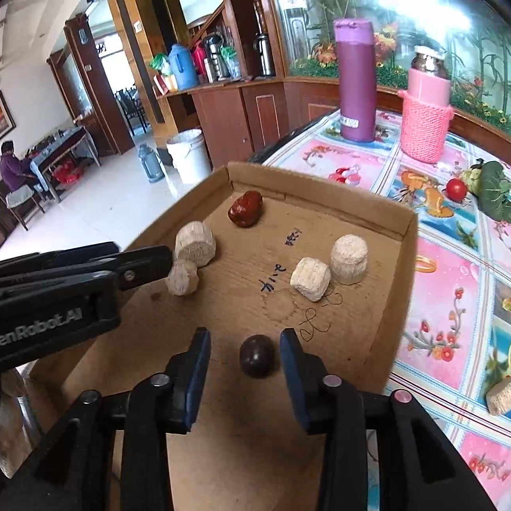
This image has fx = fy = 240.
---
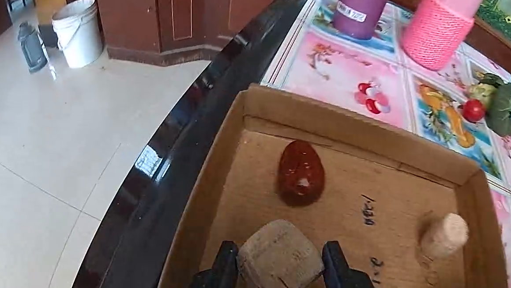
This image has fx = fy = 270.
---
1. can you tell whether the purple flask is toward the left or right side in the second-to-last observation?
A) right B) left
A)
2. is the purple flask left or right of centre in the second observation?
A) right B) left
A)
